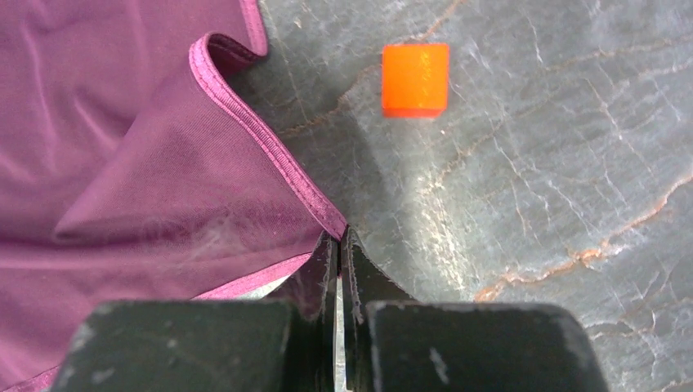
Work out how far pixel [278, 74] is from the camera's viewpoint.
0.169m or so.
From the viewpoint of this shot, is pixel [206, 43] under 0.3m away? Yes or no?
yes
